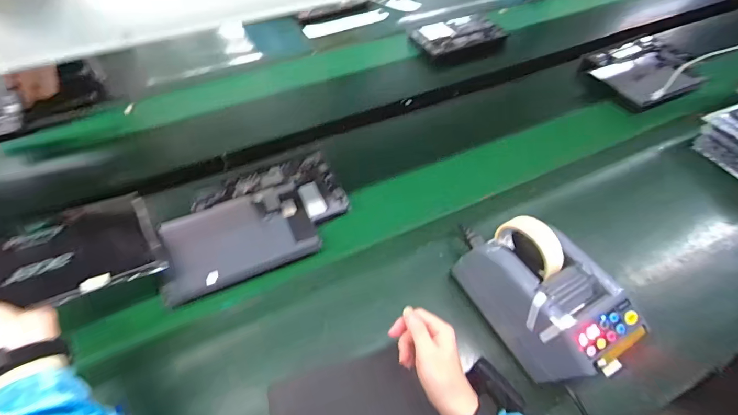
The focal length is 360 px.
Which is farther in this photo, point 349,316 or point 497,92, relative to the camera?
point 497,92

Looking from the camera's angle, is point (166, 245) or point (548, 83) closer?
point (166, 245)

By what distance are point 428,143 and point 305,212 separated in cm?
46.9

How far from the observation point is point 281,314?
1.837 ft

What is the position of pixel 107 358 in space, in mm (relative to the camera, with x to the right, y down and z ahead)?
(-386, 223, 533)

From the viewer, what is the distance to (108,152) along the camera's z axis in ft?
2.847

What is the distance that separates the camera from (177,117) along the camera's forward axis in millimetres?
955

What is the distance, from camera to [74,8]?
225mm

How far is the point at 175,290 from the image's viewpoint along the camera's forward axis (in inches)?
23.80

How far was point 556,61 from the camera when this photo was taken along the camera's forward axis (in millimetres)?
949

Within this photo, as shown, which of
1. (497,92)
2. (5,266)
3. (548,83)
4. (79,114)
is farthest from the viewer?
(497,92)

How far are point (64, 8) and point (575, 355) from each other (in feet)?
1.783

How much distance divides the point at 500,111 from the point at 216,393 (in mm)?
1062

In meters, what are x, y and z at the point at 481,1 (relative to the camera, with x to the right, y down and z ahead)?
(0.397, -0.726, 1.270)

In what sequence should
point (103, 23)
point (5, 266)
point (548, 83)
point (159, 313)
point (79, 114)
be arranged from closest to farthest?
point (103, 23), point (5, 266), point (159, 313), point (79, 114), point (548, 83)

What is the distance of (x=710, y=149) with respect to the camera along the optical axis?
0.749m

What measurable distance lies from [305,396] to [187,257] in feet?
1.018

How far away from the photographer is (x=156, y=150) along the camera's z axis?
36.65 inches

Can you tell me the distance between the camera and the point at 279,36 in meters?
1.193

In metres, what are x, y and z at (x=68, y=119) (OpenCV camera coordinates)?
(-0.681, -0.198, 0.817)

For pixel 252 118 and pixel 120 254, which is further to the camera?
pixel 252 118

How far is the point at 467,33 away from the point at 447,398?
3.144 ft

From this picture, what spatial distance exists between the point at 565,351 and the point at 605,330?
0.168ft
